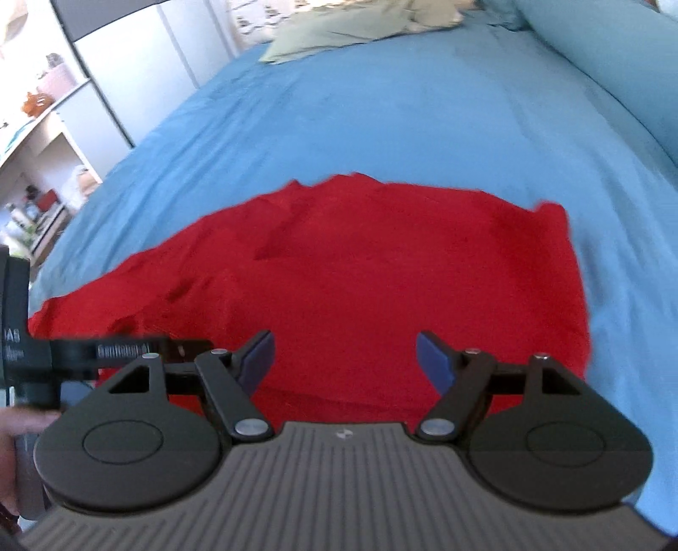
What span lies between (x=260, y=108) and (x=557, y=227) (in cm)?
61.6

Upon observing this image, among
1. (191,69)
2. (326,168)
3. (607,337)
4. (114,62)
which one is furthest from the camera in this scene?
(191,69)

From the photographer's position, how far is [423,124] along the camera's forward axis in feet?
1.264

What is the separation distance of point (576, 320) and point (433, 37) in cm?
89.1

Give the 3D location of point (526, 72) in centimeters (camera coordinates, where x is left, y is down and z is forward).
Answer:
(-35.2, -38.6, 44.5)

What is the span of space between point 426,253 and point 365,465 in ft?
0.703

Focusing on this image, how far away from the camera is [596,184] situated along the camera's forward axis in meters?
0.239

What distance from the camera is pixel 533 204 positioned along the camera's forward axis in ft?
0.820

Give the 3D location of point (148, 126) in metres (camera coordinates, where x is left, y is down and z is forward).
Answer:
(0.714, -0.528, 0.903)

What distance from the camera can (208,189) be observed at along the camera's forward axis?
0.427m

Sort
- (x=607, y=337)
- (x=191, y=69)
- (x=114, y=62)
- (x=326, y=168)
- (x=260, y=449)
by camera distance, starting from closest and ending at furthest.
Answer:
(x=260, y=449) → (x=607, y=337) → (x=326, y=168) → (x=114, y=62) → (x=191, y=69)

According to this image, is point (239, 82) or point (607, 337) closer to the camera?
point (607, 337)

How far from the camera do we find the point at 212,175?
0.457 metres

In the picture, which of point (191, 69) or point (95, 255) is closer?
point (95, 255)

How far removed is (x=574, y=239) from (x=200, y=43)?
1580mm

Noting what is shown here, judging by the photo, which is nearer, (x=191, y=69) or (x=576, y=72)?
(x=576, y=72)

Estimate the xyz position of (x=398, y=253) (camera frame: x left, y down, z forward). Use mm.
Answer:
(-44, -15, 256)

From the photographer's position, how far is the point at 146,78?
845 millimetres

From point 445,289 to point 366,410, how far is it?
104 mm

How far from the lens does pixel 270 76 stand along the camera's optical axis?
771 mm

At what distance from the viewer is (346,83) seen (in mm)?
569

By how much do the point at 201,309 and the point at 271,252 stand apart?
0.281 feet

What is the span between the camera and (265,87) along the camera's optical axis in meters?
0.710
